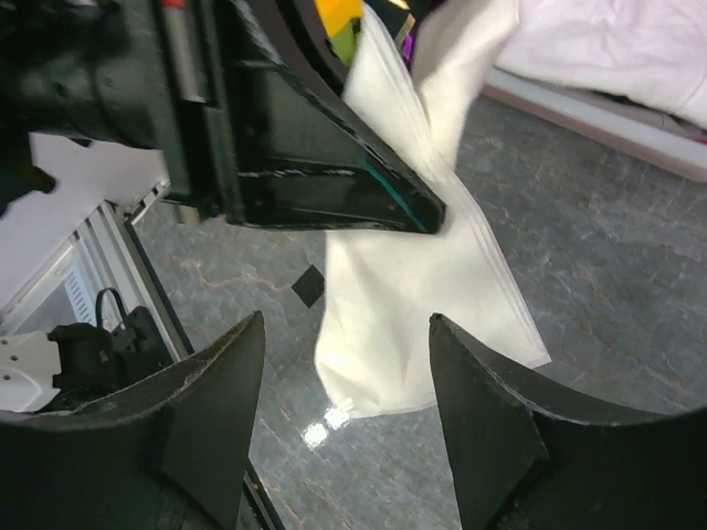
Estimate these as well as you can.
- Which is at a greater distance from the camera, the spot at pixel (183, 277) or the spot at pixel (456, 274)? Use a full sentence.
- From the camera's viewpoint, the farther of the spot at pixel (183, 277) and the spot at pixel (456, 274) is the spot at pixel (183, 277).
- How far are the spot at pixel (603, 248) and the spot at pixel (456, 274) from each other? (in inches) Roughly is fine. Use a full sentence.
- As the crow flies, the spot at pixel (603, 248) to the spot at pixel (456, 274) is 11 inches.
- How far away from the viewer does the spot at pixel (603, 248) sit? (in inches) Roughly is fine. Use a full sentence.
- From the viewpoint of this photo, the spot at pixel (603, 248) is 15 inches away.
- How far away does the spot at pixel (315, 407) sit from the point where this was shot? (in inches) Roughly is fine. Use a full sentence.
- From the viewpoint of this photo, the spot at pixel (315, 407) is 18 inches away.
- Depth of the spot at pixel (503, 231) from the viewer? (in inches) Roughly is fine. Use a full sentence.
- The camera is separated from the spot at pixel (503, 231) by 17 inches.
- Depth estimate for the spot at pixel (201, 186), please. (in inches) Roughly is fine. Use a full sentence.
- The spot at pixel (201, 186) appears at a camera distance of 7 inches.
